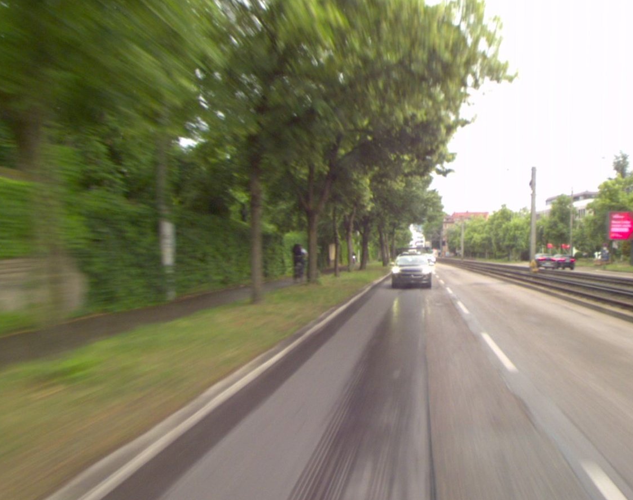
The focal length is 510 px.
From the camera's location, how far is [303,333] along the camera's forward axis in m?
10.3

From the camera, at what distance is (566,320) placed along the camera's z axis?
10.4 metres

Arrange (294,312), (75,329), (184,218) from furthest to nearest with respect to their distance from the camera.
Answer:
(184,218), (294,312), (75,329)

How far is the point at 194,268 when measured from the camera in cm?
1692

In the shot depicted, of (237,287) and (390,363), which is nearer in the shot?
(390,363)

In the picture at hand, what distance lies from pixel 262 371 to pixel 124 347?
225cm

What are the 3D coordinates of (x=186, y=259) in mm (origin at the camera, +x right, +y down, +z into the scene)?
(-3578, 309, 16255)

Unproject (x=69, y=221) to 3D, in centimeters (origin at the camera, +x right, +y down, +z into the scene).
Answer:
(-449, -52, 1097)

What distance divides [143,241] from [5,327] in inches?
175

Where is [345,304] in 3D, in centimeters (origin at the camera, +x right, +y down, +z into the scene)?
(100, 160, 1530)

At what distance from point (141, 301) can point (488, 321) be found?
811 cm

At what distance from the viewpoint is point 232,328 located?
32.5ft

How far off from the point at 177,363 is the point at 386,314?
7.47m

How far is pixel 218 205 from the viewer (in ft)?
64.0

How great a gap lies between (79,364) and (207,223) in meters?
10.9

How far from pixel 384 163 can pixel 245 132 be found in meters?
9.29

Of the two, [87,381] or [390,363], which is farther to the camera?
[390,363]

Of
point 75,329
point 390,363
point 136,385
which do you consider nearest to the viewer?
point 136,385

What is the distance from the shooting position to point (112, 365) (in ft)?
22.3

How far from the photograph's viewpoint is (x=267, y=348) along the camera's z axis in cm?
836

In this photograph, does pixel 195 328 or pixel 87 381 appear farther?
pixel 195 328

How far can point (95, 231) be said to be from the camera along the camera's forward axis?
1168 centimetres

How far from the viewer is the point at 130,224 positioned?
43.6ft
